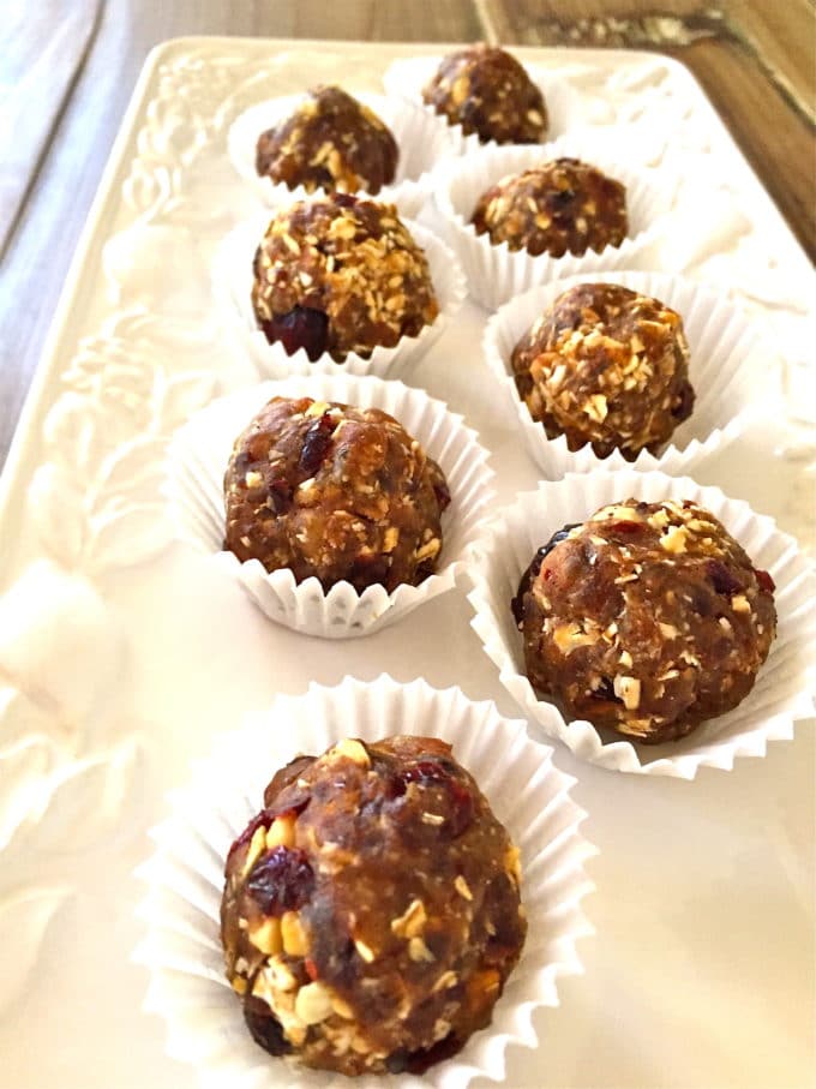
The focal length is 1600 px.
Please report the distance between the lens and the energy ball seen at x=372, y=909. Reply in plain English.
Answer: From the lens, the energy ball seen at x=372, y=909 is about 178mm away.
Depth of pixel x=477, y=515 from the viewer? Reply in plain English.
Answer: Along the camera's viewing axis, pixel x=477, y=515 is 239mm out.
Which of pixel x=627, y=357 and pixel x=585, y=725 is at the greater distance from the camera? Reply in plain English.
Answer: When pixel x=627, y=357 and pixel x=585, y=725 are compared by camera distance, the farther is pixel x=627, y=357.
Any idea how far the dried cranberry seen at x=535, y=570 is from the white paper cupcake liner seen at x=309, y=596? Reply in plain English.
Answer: Measured point to point, the dried cranberry seen at x=535, y=570 and the white paper cupcake liner seen at x=309, y=596 are 32mm apart.
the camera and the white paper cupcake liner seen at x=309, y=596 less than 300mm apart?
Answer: Yes
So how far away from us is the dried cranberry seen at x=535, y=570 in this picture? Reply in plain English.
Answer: Relative to the camera, the dried cranberry seen at x=535, y=570 sits at a depth of 223mm.
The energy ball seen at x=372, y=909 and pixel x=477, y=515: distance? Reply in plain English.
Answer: Between the energy ball seen at x=372, y=909 and pixel x=477, y=515, the distance is 77mm.
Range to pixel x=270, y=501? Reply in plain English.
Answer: Pixel x=270, y=501 sits 222mm from the camera.
